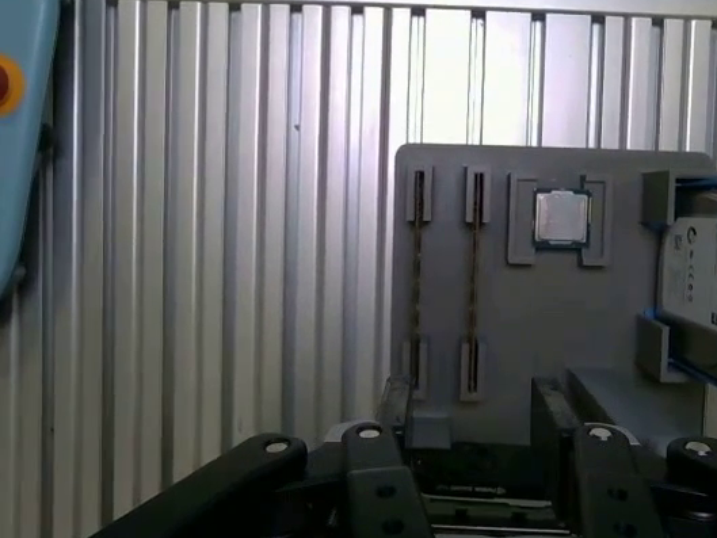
- Measure the width of the square silver processor chip at pixel (561, 208) from the image. (in millimeters) Digits only.
= 33
- What's the depth to the square silver processor chip at pixel (561, 208)? (in millimeters) Digits only.
= 334
